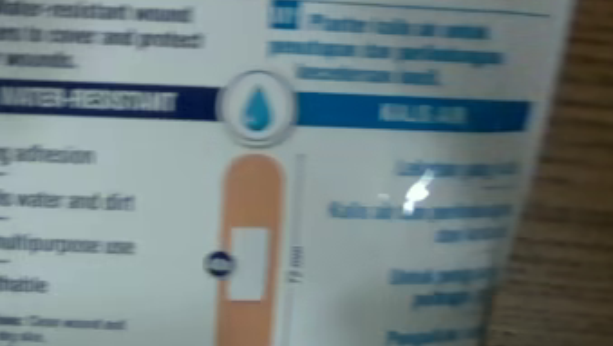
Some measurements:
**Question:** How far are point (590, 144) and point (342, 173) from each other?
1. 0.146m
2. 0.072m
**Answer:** 2.

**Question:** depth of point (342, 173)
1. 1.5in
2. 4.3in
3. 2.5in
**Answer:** 3.

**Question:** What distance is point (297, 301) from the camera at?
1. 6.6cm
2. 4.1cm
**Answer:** 1.

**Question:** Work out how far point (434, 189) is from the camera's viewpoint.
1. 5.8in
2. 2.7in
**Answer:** 2.

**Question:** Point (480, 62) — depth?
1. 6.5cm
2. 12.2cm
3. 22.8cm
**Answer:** 1.

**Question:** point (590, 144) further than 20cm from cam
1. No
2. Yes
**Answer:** 1.

